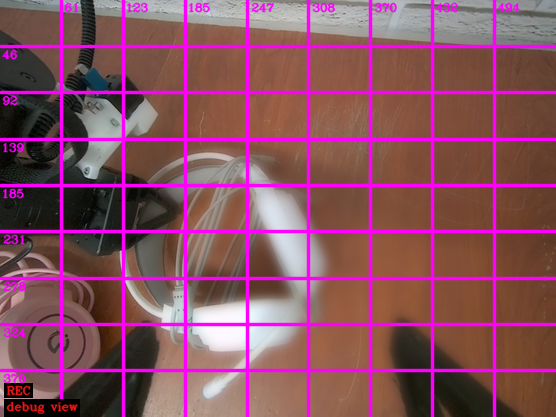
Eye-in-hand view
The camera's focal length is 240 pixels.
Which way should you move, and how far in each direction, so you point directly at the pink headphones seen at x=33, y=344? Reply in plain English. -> You'd go 0.208 m left and 0.120 m down.
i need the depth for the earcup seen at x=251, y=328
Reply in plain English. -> The earcup seen at x=251, y=328 sits about 0.177 m away.
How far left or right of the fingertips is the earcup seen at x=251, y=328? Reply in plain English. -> 0.013 m left to line up with the earcup seen at x=251, y=328.
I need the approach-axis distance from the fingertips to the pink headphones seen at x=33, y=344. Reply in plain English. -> About 0.076 m, forward only.
